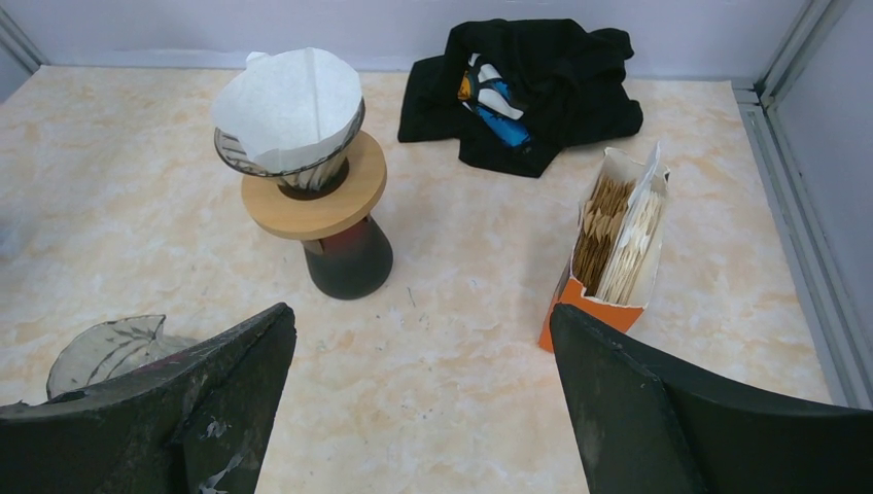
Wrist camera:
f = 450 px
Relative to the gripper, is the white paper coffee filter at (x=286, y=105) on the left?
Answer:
yes
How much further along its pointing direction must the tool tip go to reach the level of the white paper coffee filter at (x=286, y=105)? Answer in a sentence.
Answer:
Ignoring sideways offset, the white paper coffee filter at (x=286, y=105) is ahead of the fingertips along the approach axis by 22.7 cm.
